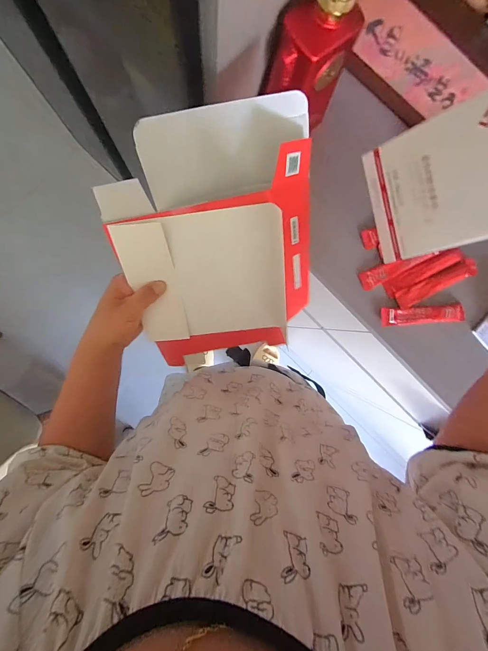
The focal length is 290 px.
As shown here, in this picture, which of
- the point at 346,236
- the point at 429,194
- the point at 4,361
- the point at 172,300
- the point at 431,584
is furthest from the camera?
the point at 4,361

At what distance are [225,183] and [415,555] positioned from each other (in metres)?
0.360

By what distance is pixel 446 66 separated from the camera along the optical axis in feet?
1.247

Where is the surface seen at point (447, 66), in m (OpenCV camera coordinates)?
(0.269, -0.342, 0.379)

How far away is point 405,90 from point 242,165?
13.13 inches

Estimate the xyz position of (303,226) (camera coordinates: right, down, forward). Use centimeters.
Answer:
(7.0, -11.6, 33.9)

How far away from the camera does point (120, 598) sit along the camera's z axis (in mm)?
157

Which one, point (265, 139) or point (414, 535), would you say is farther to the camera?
point (265, 139)

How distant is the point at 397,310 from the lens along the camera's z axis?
1.514ft

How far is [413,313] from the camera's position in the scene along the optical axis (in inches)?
18.21

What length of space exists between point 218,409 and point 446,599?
224 millimetres

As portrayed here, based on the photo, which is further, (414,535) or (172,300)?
(172,300)

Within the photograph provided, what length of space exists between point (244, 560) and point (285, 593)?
29 millimetres

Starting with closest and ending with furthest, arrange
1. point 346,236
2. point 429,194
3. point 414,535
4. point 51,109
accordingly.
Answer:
1. point 414,535
2. point 429,194
3. point 346,236
4. point 51,109

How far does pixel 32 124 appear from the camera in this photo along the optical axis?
3.322 ft

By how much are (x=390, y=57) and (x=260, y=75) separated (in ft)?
0.705

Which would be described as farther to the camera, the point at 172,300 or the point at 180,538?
the point at 172,300

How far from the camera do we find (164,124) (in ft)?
0.855

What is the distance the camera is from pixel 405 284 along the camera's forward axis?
46.0 centimetres

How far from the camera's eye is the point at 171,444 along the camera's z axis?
0.263m

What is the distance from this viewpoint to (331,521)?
21.9 cm

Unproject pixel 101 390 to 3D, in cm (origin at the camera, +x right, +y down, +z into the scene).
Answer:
(-17.6, 8.0, 35.3)
